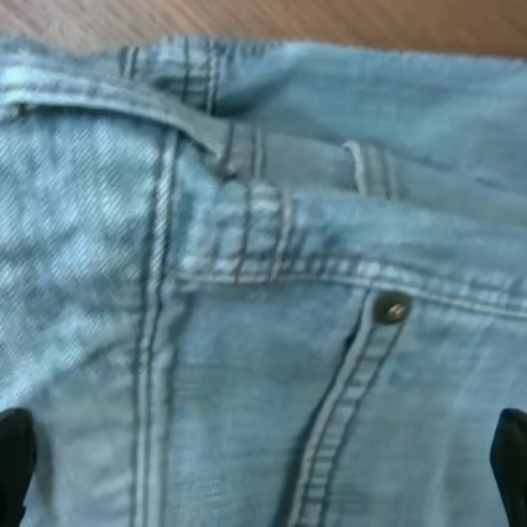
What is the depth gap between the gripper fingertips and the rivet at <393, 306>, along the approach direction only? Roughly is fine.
In the gripper's forward direction, the gap from the tips to the rivet at <393, 306> measures 7 centimeters.
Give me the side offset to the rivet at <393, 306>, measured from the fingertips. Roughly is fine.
The left/right displacement of the rivet at <393, 306> relative to the tool tip is 5 centimeters to the right.
